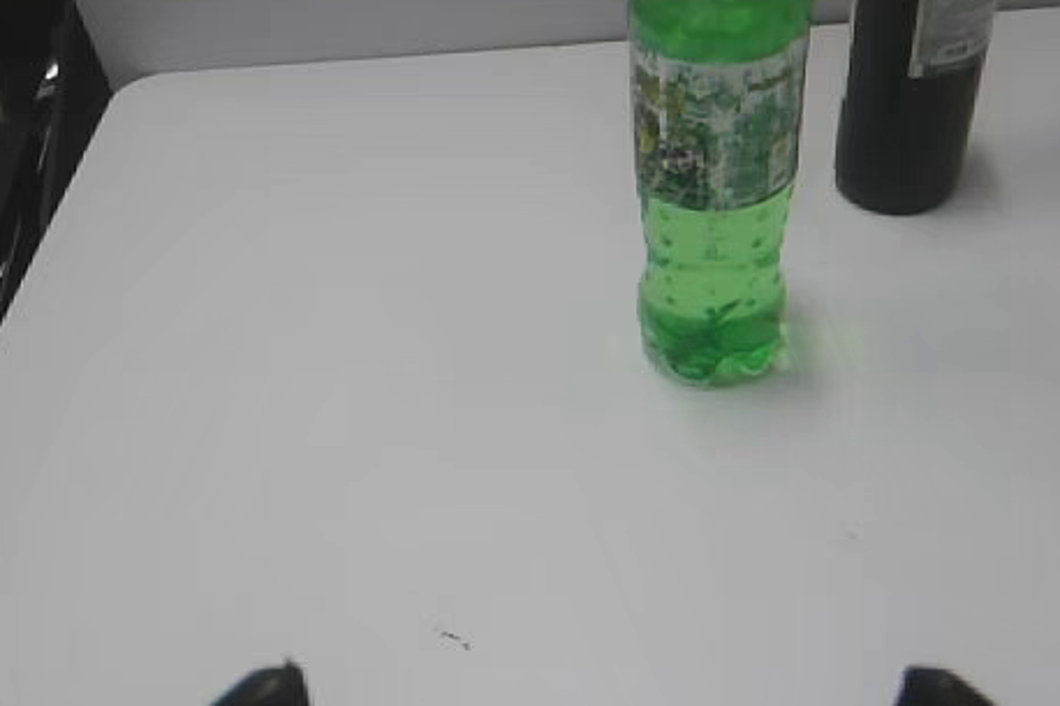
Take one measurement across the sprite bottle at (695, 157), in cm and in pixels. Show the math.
True span ≈ 5.7 cm
Edge pixels: (635, 157), (797, 157)
Apparent span = 797 − 635 = 162 px
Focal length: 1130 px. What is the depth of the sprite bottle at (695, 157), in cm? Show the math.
Distance from the camera = focal length × true span / apparent span = 1130 × 5.7 / 162 = 39.8 cm
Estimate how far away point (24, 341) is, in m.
0.522
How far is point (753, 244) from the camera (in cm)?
42.5
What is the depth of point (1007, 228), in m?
0.545
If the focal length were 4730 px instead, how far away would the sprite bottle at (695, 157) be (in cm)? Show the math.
Distance from the camera = focal length × true span / apparent span = 4730 × 5.7 / 162 = 166.4 cm
